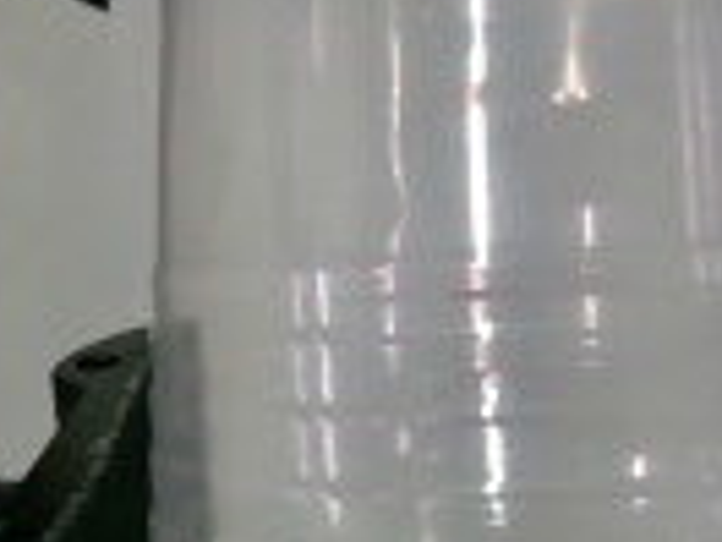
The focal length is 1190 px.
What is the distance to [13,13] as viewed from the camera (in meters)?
0.225

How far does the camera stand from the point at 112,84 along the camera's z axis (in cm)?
21.9

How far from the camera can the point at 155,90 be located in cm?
21.8

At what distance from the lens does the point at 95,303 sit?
0.207 metres

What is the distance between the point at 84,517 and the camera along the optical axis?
81mm

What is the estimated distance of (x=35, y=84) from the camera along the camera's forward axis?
0.722 feet

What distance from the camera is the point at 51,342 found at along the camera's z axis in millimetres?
205

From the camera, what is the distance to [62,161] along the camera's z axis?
8.48 inches

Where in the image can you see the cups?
[566, 517]
